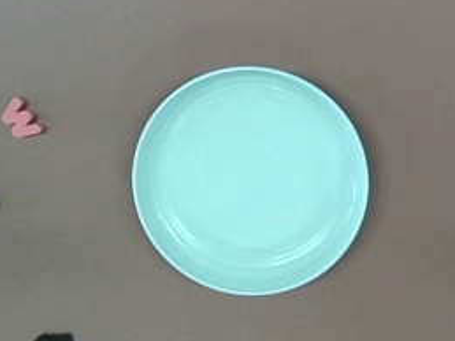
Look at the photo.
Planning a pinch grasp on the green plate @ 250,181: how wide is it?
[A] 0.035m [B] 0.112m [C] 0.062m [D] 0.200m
[D] 0.200m
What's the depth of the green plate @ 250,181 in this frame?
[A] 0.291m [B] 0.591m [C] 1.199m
[B] 0.591m
